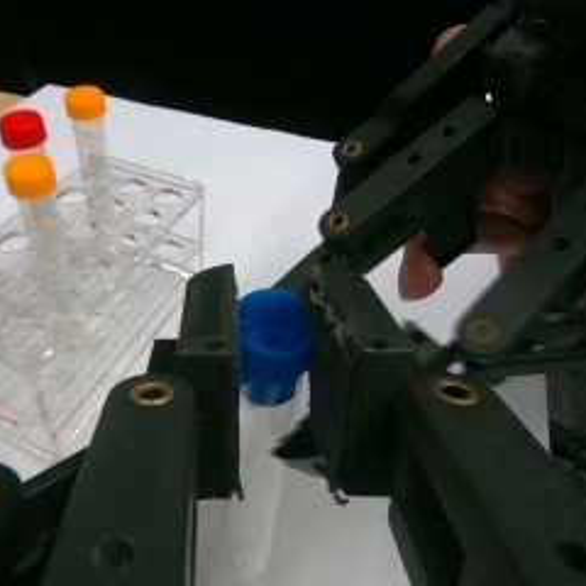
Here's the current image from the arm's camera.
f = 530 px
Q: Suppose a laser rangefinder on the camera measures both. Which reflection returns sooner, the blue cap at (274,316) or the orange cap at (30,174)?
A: The blue cap.
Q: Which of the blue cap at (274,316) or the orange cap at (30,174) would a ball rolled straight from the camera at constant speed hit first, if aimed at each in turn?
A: The blue cap.
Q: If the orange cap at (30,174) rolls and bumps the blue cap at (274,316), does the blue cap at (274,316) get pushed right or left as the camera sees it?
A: Right.
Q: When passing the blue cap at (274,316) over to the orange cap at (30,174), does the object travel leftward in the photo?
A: Yes.
